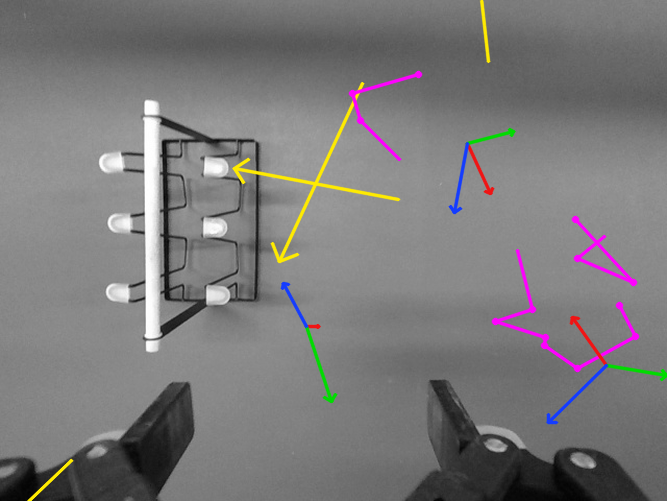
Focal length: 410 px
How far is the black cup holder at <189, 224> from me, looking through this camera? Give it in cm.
57.6 cm

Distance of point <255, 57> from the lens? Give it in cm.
54.9 cm

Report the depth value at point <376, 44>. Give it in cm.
54.3 cm

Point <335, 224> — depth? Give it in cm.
56.9 cm

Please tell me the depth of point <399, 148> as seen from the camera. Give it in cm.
55.6 cm

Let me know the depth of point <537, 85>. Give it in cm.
54.2 cm

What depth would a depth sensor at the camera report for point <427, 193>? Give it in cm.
56.1 cm

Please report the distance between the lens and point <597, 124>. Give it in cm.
54.5 cm

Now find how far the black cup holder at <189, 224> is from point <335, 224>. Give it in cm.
21.0 cm

